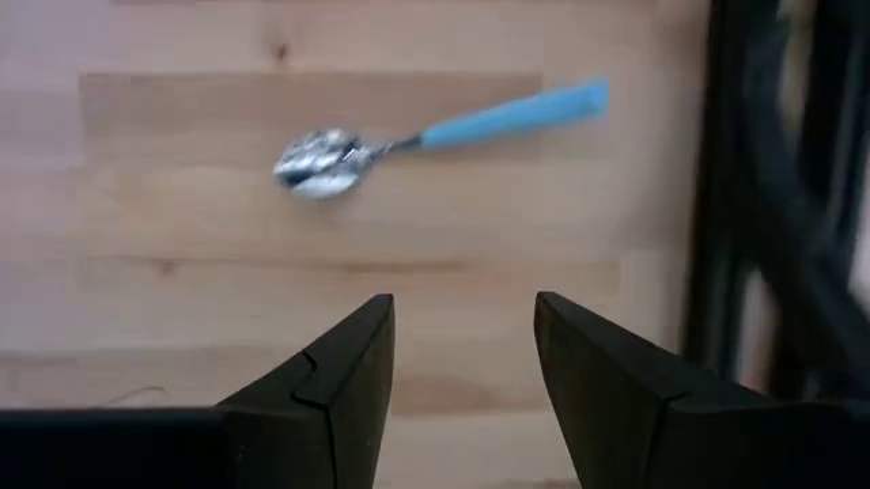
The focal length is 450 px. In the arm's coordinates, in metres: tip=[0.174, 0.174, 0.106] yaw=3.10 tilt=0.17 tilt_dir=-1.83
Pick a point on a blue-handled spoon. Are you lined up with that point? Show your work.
Blue-handled spoon: at (324, 163)
Where the gripper would land: (442, 232)
Gap right in the image: about -0.061 m
Gap up in the image: about 0.037 m
Image right, in the arm's axes = (cos(yaw), sin(yaw)) = (cos(3.10), sin(3.10)) = (-0.999, 0.042)
Image up, in the arm's axes = (-sin(yaw), cos(yaw)) = (-0.042, -0.999)
Move = gap right * image right + gap up * image up = -0.061 * (-0.999, 0.042) + 0.037 * (-0.042, -0.999) = (0.059, -0.040) m
Target = tip + move = (0.174, 0.174) + (0.059, -0.040) = (0.233, 0.134) m
Length of the move = sqrt(0.059^2 + (-0.040)^2) = 0.071 m
Lined up (within 0.02 m)? 0.071 >= 0.02, so no
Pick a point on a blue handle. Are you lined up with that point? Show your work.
Blue handle: at (553, 107)
Where the gripper would land: (442, 232)
Gap right in the image: about 0.056 m
Gap up in the image: about 0.065 m
Image right, in the arm's axes = (cos(yaw), sin(yaw)) = (cos(3.10), sin(3.10)) = (-0.999, 0.042)
Image up, in the arm's axes = (-sin(yaw), cos(yaw)) = (-0.042, -0.999)
Move = gap right * image right + gap up * image up = 0.056 * (-0.999, 0.042) + 0.065 * (-0.042, -0.999) = (-0.059, -0.063) m
Target = tip + move = (0.174, 0.174) + (-0.059, -0.063) = (0.115, 0.111) m
Length of the move = sqrt((-0.059)^2 + (-0.063)^2) = 0.086 m
Lined up (within 0.02 m)? 0.086 >= 0.02, so no
